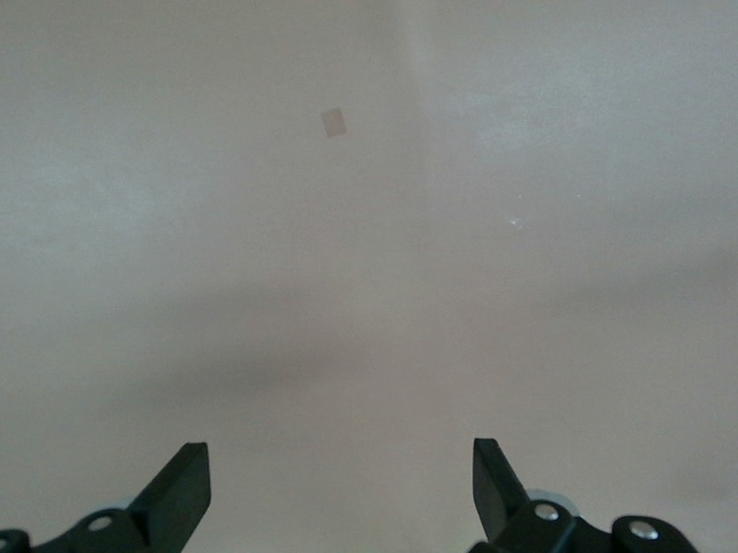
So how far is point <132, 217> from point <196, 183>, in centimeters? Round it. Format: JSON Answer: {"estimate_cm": 9}
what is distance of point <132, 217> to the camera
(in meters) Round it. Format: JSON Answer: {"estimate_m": 0.55}
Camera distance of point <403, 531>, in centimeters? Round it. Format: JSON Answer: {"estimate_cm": 63}
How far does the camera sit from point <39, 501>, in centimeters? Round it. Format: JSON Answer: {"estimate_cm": 63}
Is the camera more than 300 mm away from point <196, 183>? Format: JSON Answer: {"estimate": true}
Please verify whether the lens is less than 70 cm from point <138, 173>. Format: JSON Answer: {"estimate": true}
